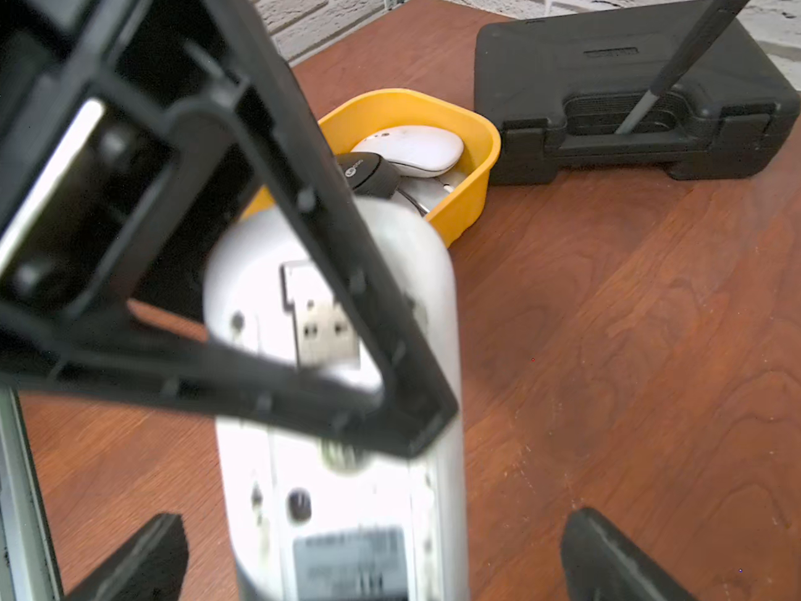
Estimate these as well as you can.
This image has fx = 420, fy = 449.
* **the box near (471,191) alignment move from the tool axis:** 2.7 inches right, 0.6 inches up.
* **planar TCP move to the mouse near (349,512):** 0.2 inches left, 0.6 inches up.
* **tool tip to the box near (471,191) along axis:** 10.1 inches.
